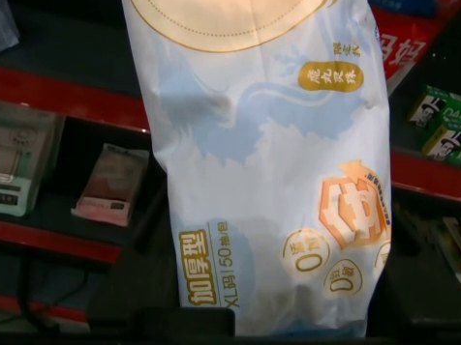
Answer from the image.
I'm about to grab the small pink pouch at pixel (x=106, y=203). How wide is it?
Roughly 11.5 cm.
